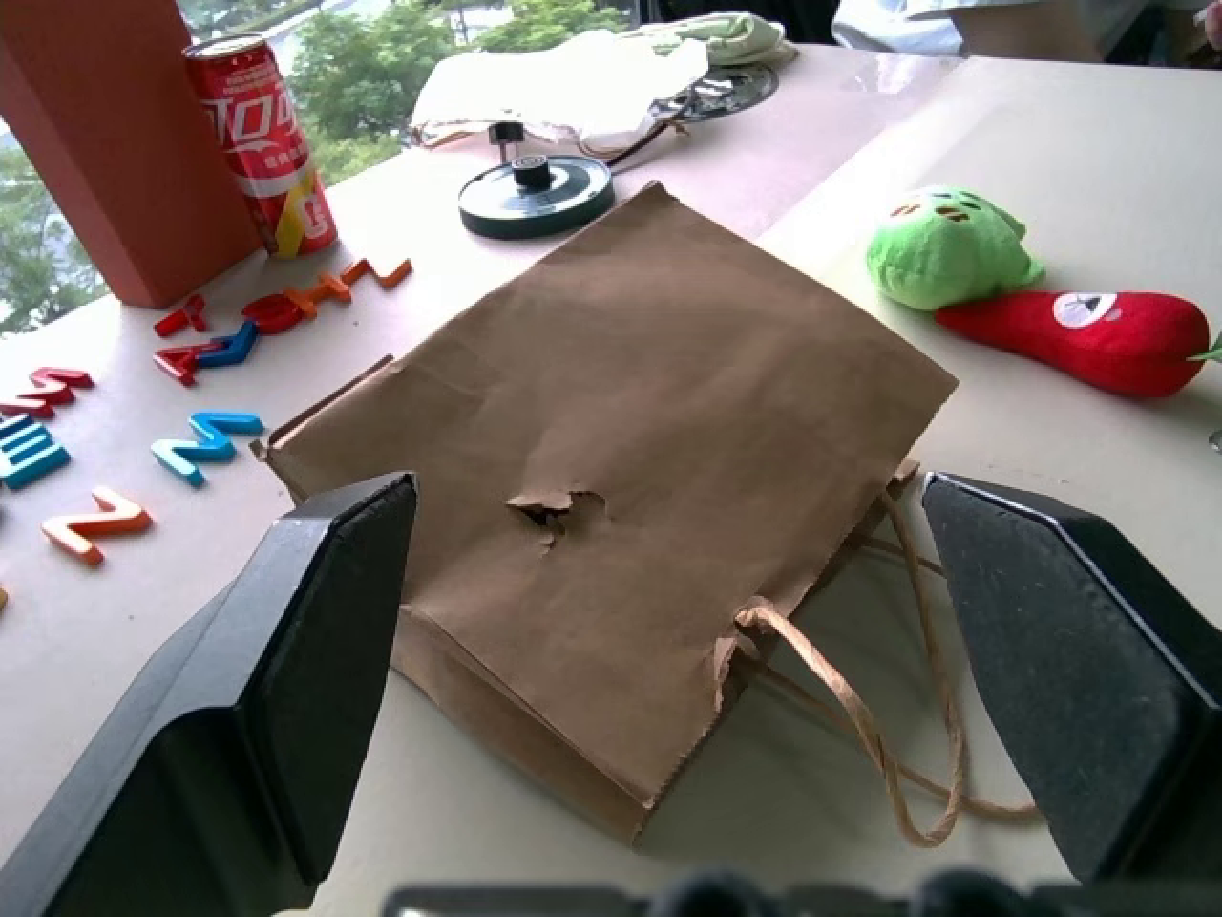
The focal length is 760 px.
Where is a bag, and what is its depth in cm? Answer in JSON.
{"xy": [631, 478], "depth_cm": 23.2}
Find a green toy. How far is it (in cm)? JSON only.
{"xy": [946, 247], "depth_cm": 35.7}
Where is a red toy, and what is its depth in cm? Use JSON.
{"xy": [1087, 335], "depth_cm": 32.6}
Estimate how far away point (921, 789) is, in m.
0.222
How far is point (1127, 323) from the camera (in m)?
0.315
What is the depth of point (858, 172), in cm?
51.3
